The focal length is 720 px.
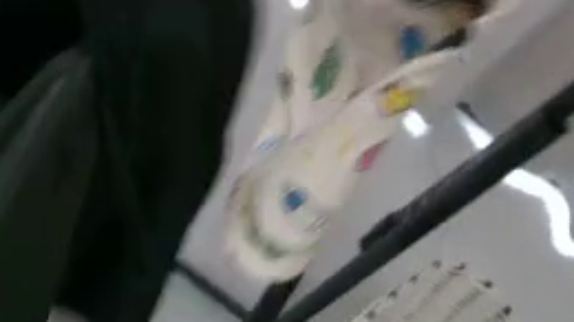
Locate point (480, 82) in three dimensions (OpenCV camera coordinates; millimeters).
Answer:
(365, -149, 1330)

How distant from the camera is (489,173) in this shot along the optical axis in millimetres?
601

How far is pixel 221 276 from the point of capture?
3.865ft

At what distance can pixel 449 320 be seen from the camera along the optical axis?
86.5cm

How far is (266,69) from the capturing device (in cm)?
138.4

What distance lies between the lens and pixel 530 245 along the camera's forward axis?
1445mm

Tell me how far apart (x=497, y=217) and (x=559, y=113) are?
0.942m

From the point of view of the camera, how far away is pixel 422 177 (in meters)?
1.417

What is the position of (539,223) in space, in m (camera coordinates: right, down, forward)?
(0.522, 0.128, 1.477)

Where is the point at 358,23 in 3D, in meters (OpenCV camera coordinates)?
(0.049, -0.095, 0.482)

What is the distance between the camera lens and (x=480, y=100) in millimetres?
1358

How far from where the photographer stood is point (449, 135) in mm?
1476

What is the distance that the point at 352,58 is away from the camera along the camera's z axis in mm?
506
